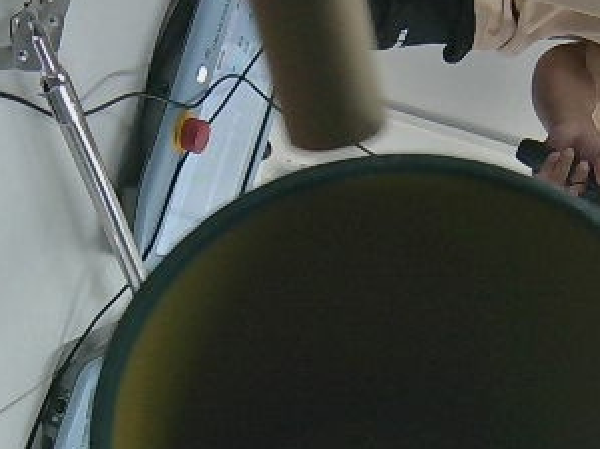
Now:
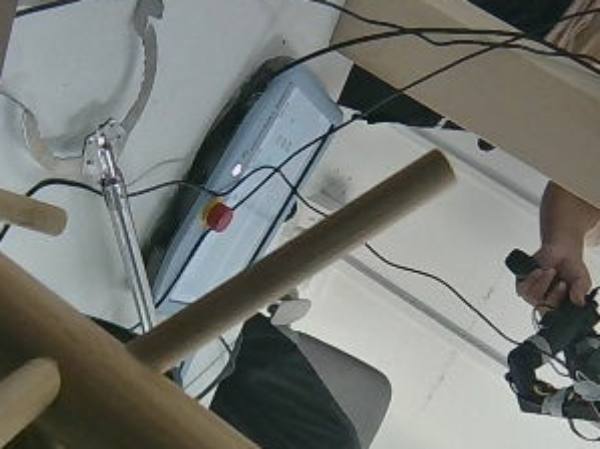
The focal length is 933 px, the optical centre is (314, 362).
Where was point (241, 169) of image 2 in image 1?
[207, 74]
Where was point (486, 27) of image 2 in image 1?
out of view
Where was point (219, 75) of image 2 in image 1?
out of view
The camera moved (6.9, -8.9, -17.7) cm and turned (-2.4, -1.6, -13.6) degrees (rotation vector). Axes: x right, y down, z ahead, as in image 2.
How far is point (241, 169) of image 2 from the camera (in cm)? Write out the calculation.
Match in image 1: (207, 74)
Lens distortion: small
Without the rotation = (207, 74) rotated by (2.4, 1.6, 13.6) degrees = (308, 17)
Parallax in y = 17 - 169 = -152 px
Pixels from centre = 17 - 362 = -345 px
Depth = (focal length * move down - pixels from centre * move ahead) / parallax = (933 * (-8.9) - (-345) * (-17.7)) / (-152) = (-8303.7 - 6106.5) / (-152) = -14410.2 / (-152) = 94.8 cm
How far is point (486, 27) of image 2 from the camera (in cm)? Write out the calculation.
Match in image 1: out of view, so can't triangulate
Estimated depth ~ 99.6 cm
